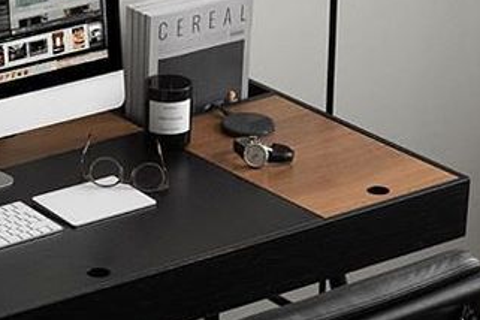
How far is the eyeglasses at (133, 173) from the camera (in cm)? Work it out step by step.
Edges: (79, 164), (169, 175)
True span ≈ 14.8 cm
Span in the image = √((169 − 79)² + (175 − 164)²) = 91 px
Focal length ≈ 2060 px
Depth = focal length × true span / span in the image = 2060 × 14.8 / 91 = 335.0 cm
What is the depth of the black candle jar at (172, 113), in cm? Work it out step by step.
Edges: (169, 74), (169, 152)
True span ≈ 12.9 cm
Span in the image = 152 − 74 = 78 px
Depth = focal length × true span / span in the image = 2060 × 12.9 / 78 = 340.7 cm
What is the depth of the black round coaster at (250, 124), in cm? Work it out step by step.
Edges: (219, 124), (274, 124)
True span ≈ 9.3 cm
Span in the image = 274 − 219 = 55 px
Depth = focal length × true span / span in the image = 2060 × 9.3 / 55 = 348.3 cm
